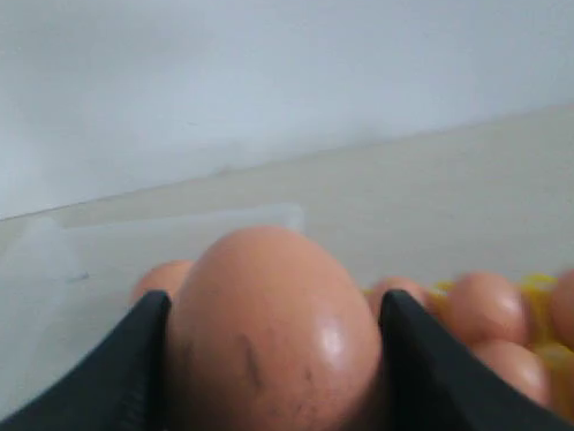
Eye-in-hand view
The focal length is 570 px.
Query: So how far away from us is the surface at 20,355 in this picture? Use a full sentence.
Result: Seen from the camera, the surface at 20,355 lies at a depth of 18.3 in.
Query: At what distance from the camera does the surface at 322,310 appear? Use a full sentence.
Result: The surface at 322,310 lies at roughly 3.5 in from the camera.
Query: Is distance camera to the surface at 294,58 smaller than 8.5 in? Yes or no?
Result: no
Query: What's the distance from my viewpoint to the surface at 337,188? Use a full sentence.
Result: Measured from the camera, the surface at 337,188 is 20.7 in away.
Query: Can you estimate how far the surface at 430,243 is from the surface at 294,58? Use a full sentence.
Result: distance from the surface at 294,58 to the surface at 430,243 is roughly 7.7 in
Query: Distance of the surface at 430,243 from the lens? Use a full sentence.
Result: From where the picture was taken, the surface at 430,243 is about 17.1 in away.
